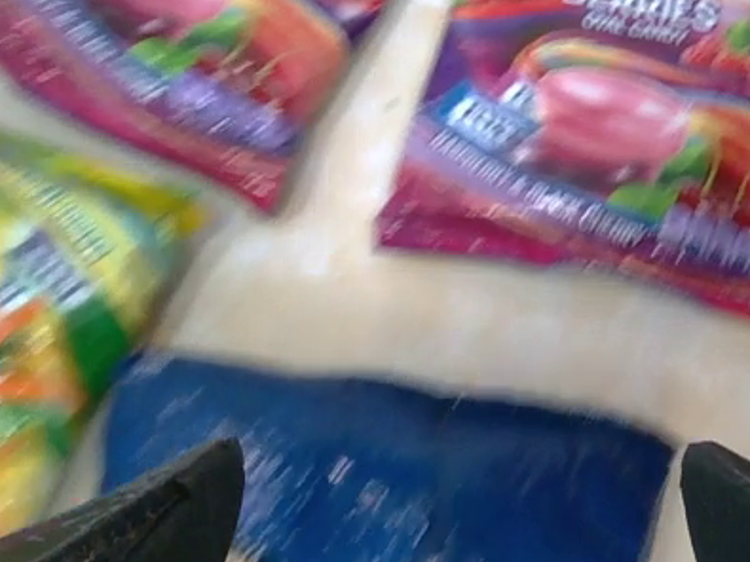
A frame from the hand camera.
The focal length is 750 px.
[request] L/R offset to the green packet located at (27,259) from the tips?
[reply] 5.3 inches to the left.
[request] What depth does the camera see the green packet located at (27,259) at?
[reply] 8.8 inches.
